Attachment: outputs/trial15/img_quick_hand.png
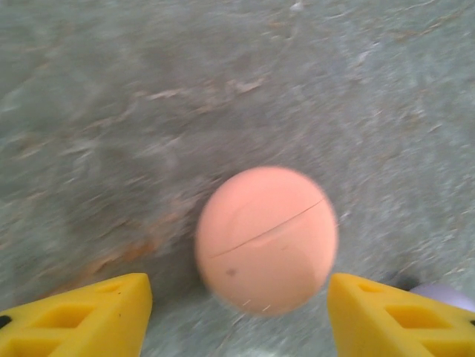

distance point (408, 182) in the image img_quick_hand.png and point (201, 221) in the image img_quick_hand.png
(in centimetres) 10.9 centimeters
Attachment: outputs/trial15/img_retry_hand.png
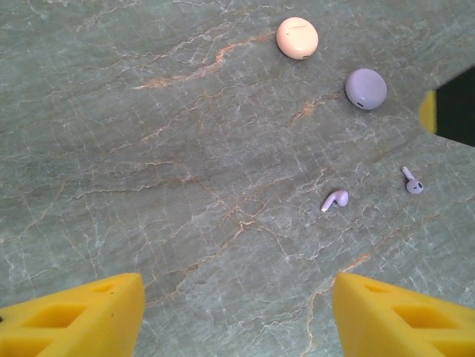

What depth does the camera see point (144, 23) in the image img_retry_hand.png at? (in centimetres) 30.8 centimeters
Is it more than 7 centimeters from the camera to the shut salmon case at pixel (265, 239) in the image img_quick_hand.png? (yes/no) yes
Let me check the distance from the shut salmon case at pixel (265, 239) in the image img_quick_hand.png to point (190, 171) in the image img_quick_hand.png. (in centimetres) 3.5 centimeters
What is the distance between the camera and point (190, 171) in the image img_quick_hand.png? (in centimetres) 10.2 centimeters
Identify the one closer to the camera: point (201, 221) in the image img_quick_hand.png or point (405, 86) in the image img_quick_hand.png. point (201, 221) in the image img_quick_hand.png
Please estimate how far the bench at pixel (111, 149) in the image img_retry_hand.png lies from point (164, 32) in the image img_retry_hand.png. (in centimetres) 14.3 centimeters
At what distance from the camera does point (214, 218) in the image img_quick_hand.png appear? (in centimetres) 8.8 centimeters
